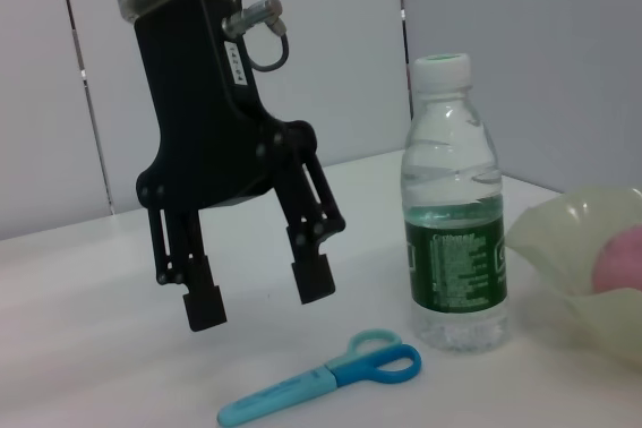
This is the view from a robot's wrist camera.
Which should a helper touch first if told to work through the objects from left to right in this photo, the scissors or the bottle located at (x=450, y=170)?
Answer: The scissors.
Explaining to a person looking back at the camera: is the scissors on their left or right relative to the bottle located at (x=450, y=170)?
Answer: Right.
